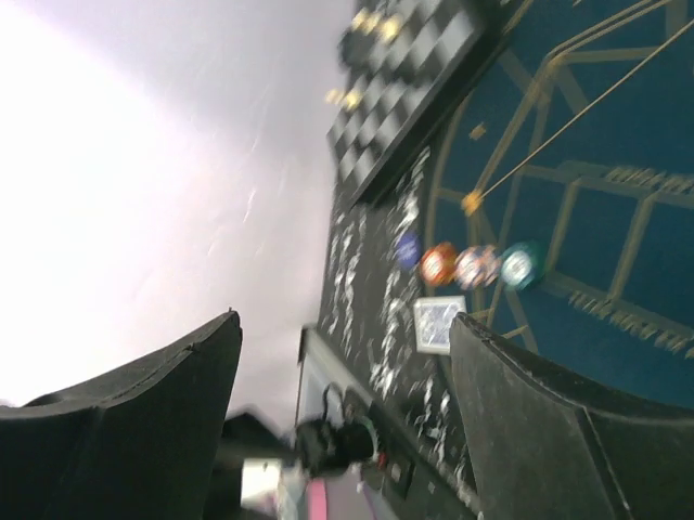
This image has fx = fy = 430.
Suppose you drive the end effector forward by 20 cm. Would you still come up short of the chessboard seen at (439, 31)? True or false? True
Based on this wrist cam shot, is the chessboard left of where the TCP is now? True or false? False
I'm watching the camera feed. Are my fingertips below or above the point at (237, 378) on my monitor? Above
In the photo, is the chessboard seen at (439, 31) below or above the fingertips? Above
